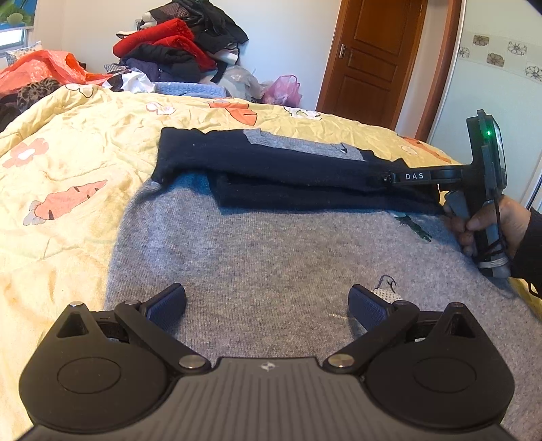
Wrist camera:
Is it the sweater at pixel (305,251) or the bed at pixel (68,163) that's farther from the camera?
The bed.
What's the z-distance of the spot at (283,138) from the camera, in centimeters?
39.5 cm.
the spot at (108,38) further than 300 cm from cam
No.
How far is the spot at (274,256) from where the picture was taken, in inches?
6.9 in.
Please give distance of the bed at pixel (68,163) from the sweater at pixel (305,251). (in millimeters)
286 mm.
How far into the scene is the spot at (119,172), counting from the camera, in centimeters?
23.0 cm.
